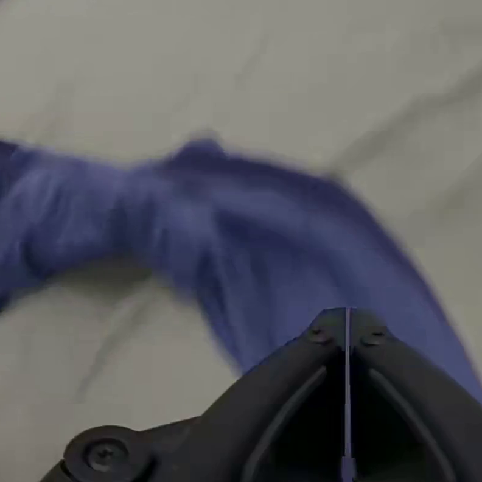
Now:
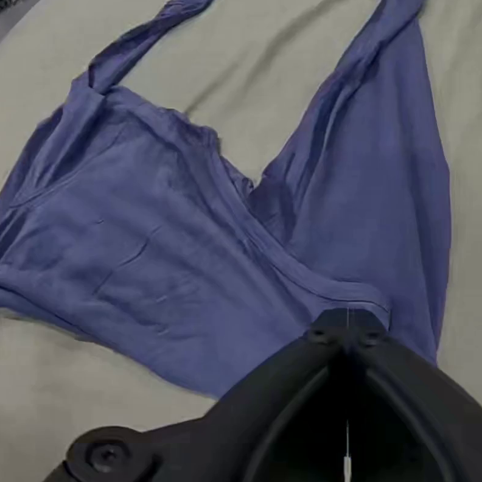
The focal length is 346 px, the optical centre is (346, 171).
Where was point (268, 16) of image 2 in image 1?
[319, 113]
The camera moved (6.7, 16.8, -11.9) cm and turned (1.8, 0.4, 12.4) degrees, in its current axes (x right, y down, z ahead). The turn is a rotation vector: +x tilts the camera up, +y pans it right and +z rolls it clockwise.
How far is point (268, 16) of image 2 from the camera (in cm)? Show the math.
Match in image 1: (319, 113)
Lens distortion: too large to triangulate
Depth ≈ 41.9 cm
